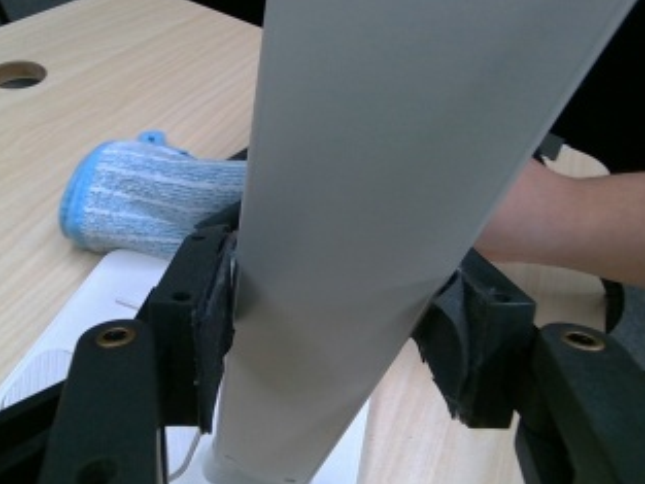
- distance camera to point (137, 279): 11 in
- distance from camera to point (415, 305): 4 in
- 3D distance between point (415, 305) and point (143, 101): 15 in
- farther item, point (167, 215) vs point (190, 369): Point (167, 215)
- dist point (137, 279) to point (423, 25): 10 in
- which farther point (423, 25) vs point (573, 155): Point (573, 155)
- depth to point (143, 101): 15 in
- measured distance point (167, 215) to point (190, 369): 8 in
